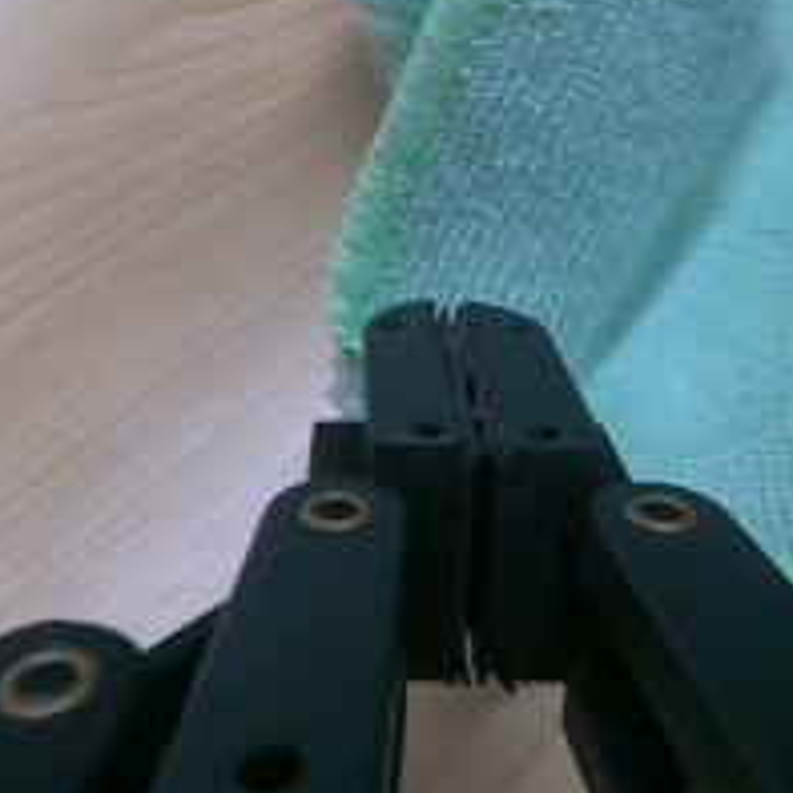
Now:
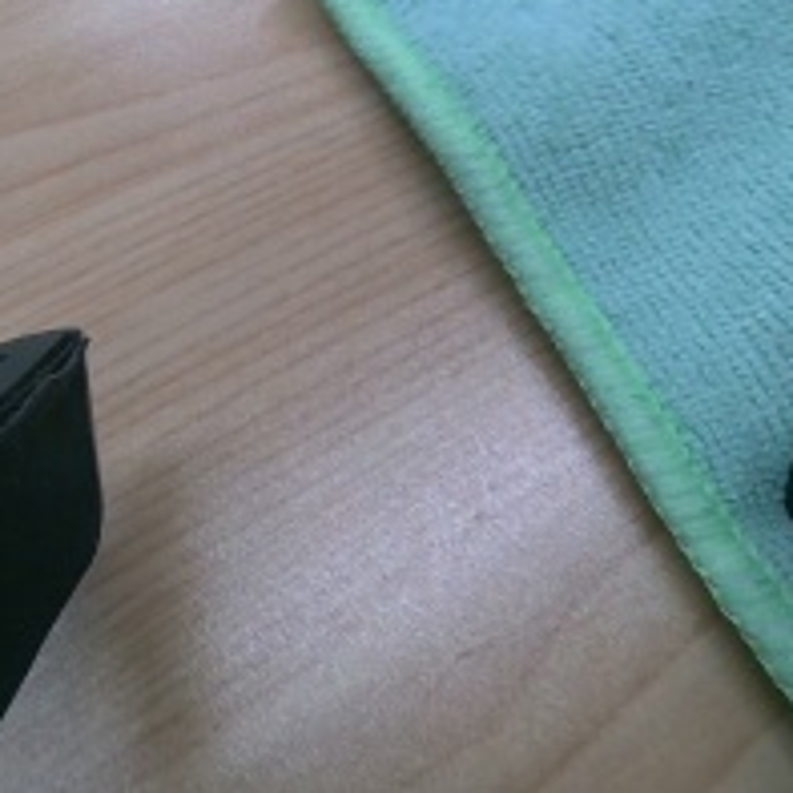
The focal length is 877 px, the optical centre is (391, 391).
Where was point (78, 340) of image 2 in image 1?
on the gripper
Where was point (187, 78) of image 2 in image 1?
out of view
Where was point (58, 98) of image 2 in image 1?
out of view
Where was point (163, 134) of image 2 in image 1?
out of view
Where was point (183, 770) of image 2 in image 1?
out of view
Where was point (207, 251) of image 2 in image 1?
out of view
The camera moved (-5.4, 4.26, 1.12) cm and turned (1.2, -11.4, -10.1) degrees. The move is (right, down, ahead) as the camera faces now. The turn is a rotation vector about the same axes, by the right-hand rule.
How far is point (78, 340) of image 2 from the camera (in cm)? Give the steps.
In image 1: it moves with the camera, so can't triangulate
Depth by eye: about 9.1 cm
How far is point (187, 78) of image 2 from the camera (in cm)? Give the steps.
In image 1: out of view, so can't triangulate
Depth by eye: about 13.9 cm
